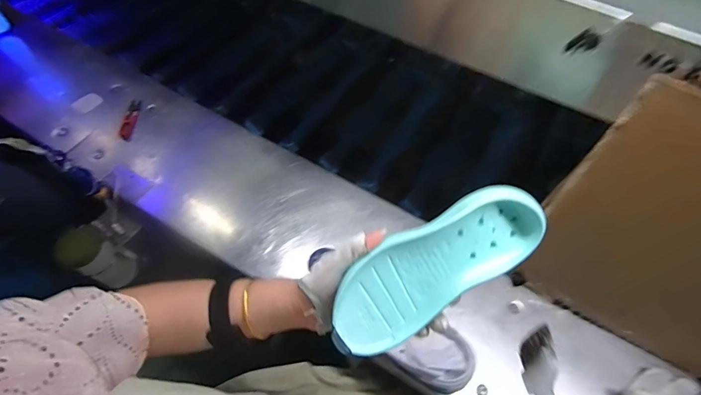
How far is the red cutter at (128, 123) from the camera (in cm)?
76.7
